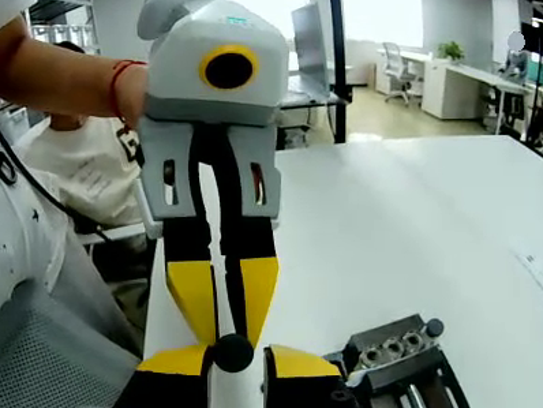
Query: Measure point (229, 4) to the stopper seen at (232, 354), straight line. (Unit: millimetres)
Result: about 172 millimetres
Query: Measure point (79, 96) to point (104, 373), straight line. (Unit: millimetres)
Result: about 288 millimetres
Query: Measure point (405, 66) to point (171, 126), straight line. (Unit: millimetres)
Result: about 4412 millimetres
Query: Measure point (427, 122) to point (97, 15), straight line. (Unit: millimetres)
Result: about 4832 millimetres
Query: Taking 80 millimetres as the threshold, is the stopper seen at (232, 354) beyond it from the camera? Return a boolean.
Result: true
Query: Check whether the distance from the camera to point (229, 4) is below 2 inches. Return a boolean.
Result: false
